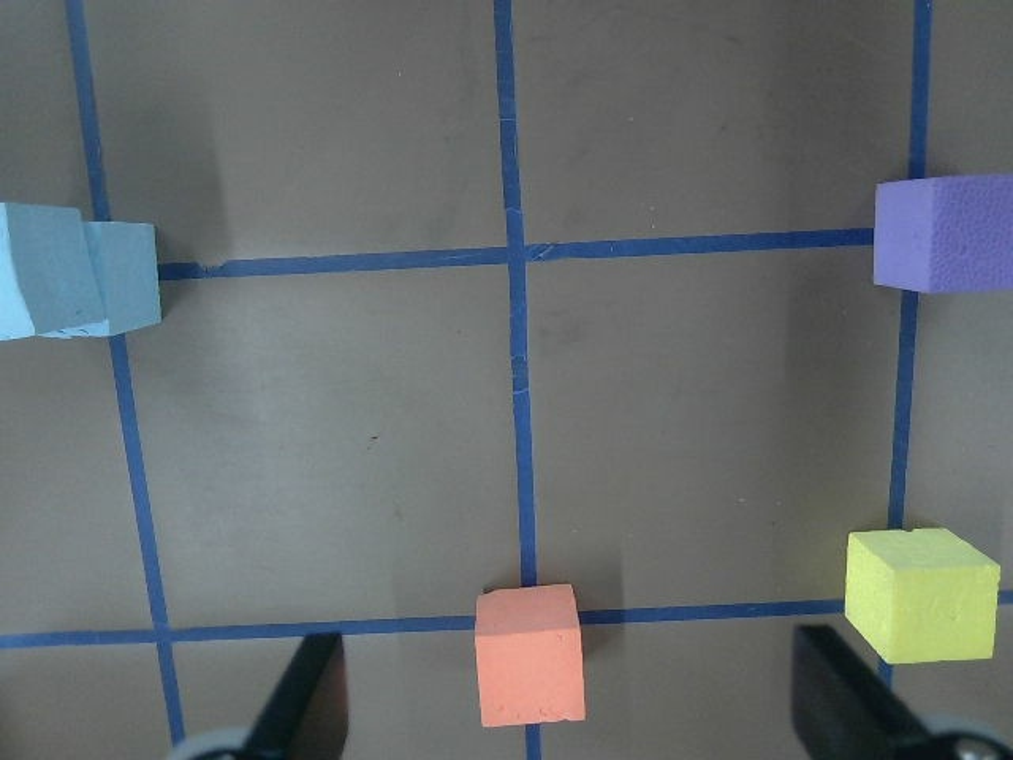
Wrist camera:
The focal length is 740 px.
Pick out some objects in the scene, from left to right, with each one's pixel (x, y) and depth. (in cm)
light blue foam block: [48, 282]; 34.7 cm
light blue foam block: [122, 255]; 40.2 cm
orange foam block: [527, 640]; 42.4 cm
yellow foam block: [918, 594]; 41.9 cm
purple foam block: [937, 235]; 37.7 cm

